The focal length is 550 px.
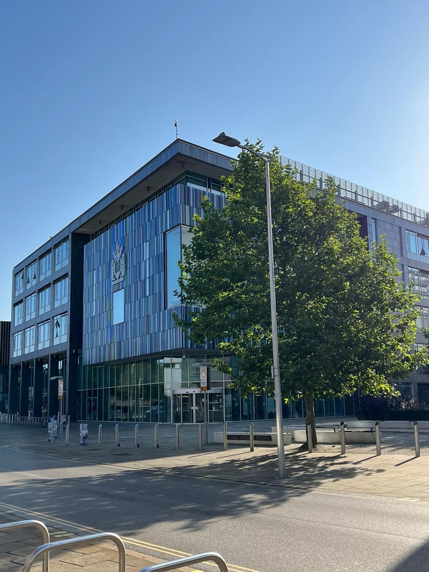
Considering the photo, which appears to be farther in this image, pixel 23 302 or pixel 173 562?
pixel 23 302

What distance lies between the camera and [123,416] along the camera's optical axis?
48125 mm

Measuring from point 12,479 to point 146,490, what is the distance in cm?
417

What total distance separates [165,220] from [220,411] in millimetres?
14951

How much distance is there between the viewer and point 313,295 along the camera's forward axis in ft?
61.8

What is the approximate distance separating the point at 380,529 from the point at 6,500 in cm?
722

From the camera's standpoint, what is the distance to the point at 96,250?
52.6 metres

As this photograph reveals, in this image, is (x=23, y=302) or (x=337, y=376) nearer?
(x=337, y=376)

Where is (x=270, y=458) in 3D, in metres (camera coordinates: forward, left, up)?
(18.75, -1.91, -5.90)

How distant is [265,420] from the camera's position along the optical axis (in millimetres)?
42844

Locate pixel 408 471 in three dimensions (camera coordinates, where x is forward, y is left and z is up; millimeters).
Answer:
(14656, -5174, -4938)

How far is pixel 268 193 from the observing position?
16.1 metres

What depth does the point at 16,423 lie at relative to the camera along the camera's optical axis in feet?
171

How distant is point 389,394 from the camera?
22031mm

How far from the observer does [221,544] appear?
7402 mm

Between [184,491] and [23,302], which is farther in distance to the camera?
[23,302]

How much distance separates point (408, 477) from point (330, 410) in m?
37.2

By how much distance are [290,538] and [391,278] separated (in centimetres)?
1411

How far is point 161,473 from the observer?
15.8 metres

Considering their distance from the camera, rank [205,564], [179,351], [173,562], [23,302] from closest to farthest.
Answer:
[173,562] < [205,564] < [179,351] < [23,302]

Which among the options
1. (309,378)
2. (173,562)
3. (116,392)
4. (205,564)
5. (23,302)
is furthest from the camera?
(23,302)

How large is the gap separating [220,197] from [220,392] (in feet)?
48.5

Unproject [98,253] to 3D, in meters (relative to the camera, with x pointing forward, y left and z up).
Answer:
(52.12, 10.97, 3.08)
